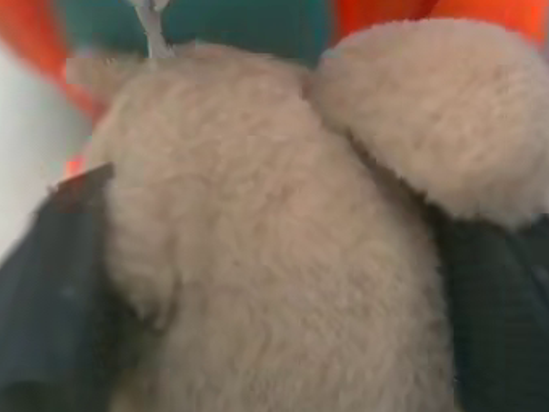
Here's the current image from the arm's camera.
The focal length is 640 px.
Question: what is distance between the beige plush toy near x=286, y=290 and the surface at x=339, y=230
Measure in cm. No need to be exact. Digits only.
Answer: 1

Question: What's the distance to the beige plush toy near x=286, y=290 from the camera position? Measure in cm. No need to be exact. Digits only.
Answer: 7

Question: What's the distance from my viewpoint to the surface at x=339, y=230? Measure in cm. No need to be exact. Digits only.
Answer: 8

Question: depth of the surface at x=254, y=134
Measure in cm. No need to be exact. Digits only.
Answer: 8

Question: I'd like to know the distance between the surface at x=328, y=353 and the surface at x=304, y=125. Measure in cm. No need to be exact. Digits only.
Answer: 3

